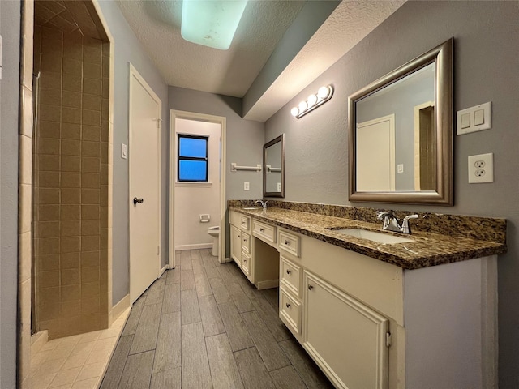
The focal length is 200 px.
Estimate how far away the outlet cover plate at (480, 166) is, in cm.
80.1
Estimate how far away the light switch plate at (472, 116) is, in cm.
81.8
